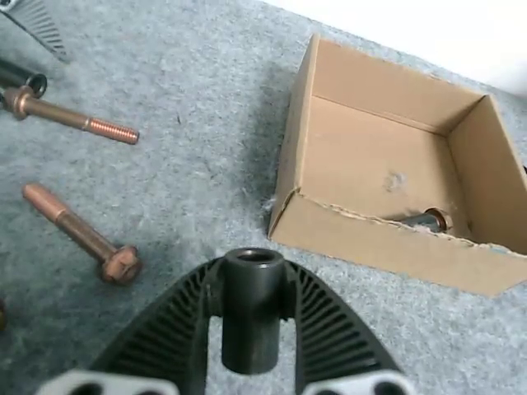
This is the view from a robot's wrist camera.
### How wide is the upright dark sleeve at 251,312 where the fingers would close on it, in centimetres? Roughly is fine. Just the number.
2

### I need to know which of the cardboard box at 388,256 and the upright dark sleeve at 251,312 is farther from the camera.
cardboard box

